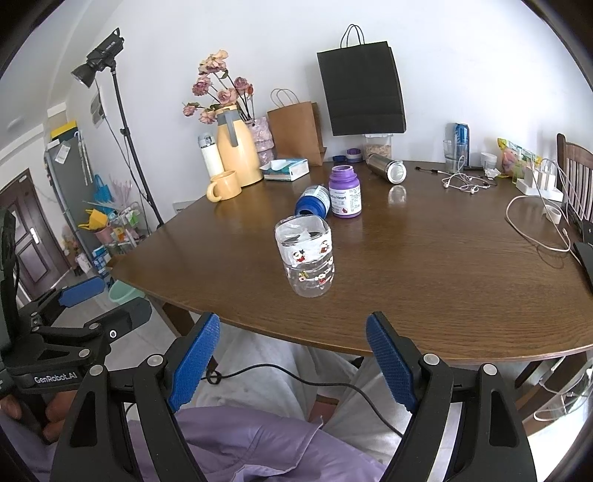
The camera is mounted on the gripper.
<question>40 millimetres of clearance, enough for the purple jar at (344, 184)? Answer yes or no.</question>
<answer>No</answer>
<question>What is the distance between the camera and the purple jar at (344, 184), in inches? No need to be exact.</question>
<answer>17 inches</answer>
